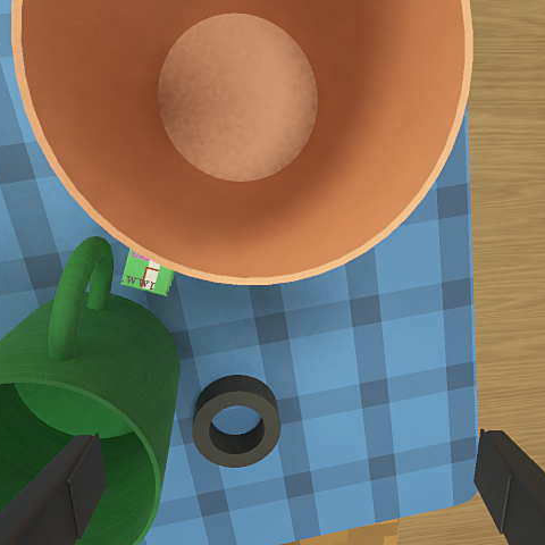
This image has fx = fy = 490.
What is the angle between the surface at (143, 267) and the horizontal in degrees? approx. 0°
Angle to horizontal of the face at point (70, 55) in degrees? approx. 89°
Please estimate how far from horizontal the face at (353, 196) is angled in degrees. approx. 89°
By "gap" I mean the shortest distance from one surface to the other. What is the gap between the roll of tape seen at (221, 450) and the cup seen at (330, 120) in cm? approx. 11 cm
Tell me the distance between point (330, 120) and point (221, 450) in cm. approx. 19 cm
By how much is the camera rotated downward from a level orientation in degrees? approx. 73°
